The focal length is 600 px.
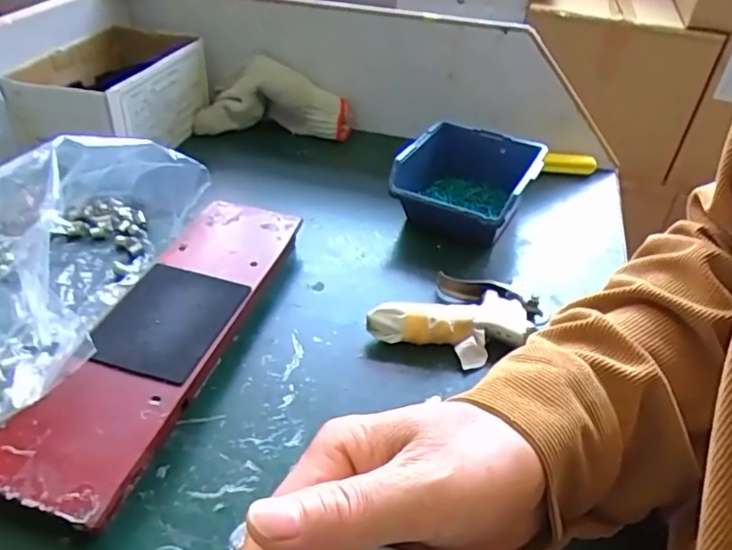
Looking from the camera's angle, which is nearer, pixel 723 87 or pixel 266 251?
pixel 266 251

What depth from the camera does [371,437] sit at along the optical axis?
0.228 m

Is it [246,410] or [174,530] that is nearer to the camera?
[174,530]

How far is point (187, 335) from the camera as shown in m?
0.392

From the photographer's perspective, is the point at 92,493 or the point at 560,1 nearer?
the point at 92,493

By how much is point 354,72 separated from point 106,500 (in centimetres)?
66.1

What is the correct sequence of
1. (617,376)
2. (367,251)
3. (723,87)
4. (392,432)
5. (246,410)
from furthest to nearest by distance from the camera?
(723,87) → (367,251) → (246,410) → (617,376) → (392,432)

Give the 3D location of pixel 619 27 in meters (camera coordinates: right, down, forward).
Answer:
(0.561, -0.547, 1.324)

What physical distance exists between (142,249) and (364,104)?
1.005 ft

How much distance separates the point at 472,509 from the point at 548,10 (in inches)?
52.35

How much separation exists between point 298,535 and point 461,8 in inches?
58.65

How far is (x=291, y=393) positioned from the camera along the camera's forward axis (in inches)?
15.50

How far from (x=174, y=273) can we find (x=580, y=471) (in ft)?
1.027

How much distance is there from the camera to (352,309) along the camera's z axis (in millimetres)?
462

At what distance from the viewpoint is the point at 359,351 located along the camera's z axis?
16.95 inches

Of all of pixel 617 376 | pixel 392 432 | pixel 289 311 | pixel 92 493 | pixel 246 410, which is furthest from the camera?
pixel 289 311

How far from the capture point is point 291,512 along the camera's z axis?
0.640ft

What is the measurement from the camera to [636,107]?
1358 mm

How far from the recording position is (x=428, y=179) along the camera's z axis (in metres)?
0.585

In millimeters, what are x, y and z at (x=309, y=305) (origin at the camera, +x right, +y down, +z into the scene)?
(-44, 23, 462)

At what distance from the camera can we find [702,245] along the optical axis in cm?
32.3

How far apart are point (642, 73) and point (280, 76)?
3.296ft

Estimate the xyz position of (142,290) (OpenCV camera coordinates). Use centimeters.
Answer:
(-15.9, 1.1, 42.7)
